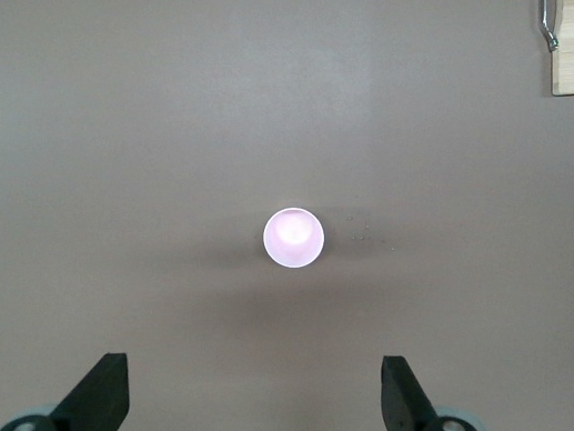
estimated depth of the spot at x=385, y=419 (centimeters) = 15
depth of the spot at x=433, y=32 (centimeters) = 58
est. distance the spot at x=331, y=13 to the spot at x=107, y=131 (centimeters) = 35
d(the spot at x=191, y=264, the spot at x=385, y=419) (centimeters) = 52
the spot at x=165, y=40 ↔ the spot at x=433, y=32 distance (centimeters) = 37
depth to the spot at x=191, y=264 (centimeters) = 64
the spot at x=207, y=174 depth (centimeters) = 62
